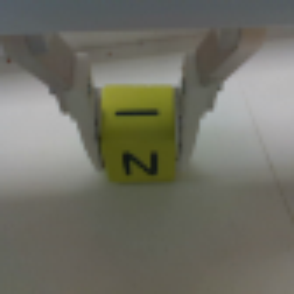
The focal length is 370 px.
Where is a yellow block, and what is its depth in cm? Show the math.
Position in the image: (145, 145)
Opposite edges: (140, 85), (140, 180)
Size in pixels = 180 - 85 = 95 px
Actual size ≈ 4.5 cm
Distance from the camera = focal length × actual size / size in pixels = 370 × 4.5 / 95 = 17.5 cm
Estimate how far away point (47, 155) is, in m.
0.200
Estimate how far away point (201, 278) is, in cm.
16.0
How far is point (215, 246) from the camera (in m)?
0.168
